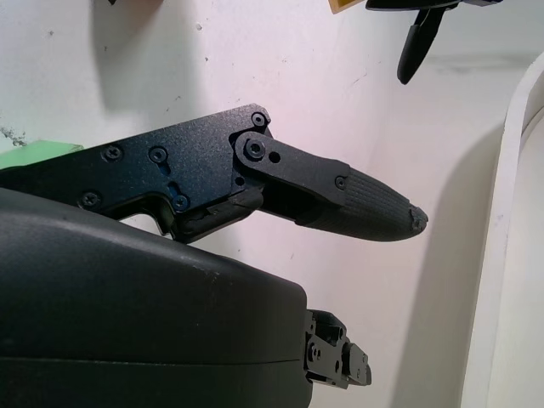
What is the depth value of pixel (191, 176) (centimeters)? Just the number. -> 8.0
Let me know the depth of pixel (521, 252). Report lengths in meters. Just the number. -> 0.743
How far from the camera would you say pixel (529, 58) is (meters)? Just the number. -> 0.997
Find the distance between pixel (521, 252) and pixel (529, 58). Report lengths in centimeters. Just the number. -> 63.9
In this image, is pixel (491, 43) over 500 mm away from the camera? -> yes
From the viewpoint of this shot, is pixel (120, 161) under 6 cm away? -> no
